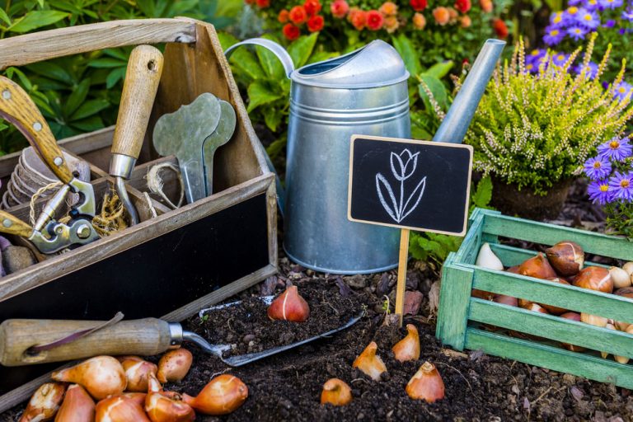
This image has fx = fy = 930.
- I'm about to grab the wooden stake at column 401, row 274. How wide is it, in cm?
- around 0.8 cm
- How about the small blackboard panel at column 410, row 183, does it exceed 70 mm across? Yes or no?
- yes
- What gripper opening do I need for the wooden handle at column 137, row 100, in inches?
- around 1.5 in
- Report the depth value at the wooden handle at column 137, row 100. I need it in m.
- around 1.044 m
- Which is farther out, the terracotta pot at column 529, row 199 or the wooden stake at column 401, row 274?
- the terracotta pot
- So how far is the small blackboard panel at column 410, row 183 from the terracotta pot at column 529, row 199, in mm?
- around 324 mm
